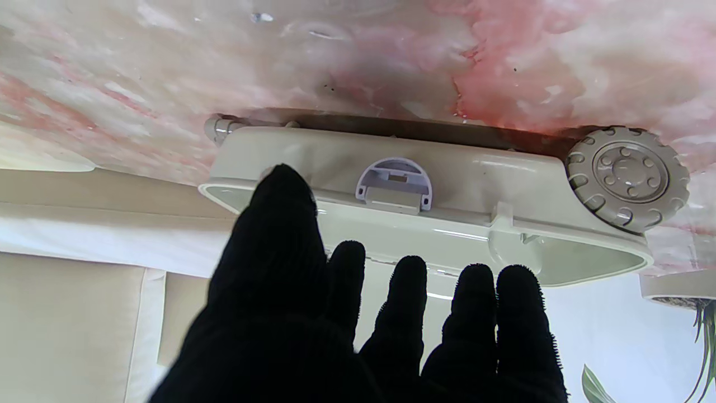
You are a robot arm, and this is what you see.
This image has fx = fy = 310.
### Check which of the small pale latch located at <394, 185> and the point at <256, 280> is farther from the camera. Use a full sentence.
Between the small pale latch located at <394, 185> and the point at <256, 280>, the object deeper in the scene is the small pale latch located at <394, 185>.

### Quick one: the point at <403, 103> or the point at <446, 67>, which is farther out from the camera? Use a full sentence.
Between the point at <446, 67> and the point at <403, 103>, the object deeper in the scene is the point at <403, 103>.

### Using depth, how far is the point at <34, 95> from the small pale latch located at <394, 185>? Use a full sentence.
In the real scene, the point at <34, 95> and the small pale latch located at <394, 185> are separated by 35.7cm, point to point.

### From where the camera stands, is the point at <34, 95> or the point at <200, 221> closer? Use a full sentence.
Of the point at <34, 95> and the point at <200, 221>, the camera is closer to the point at <34, 95>.

